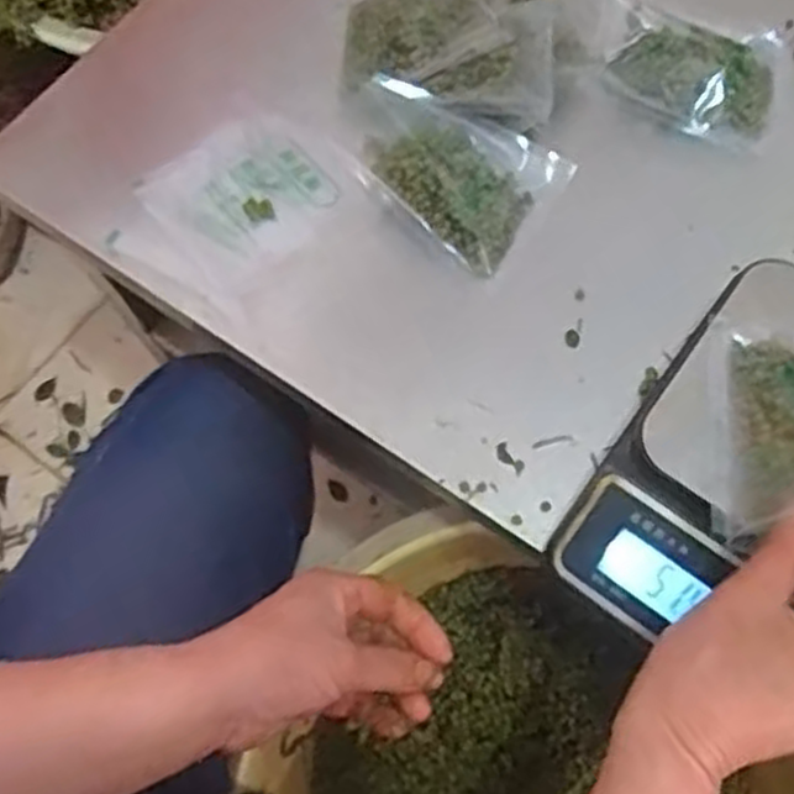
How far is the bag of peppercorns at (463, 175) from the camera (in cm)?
58.7
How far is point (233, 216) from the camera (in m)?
0.592
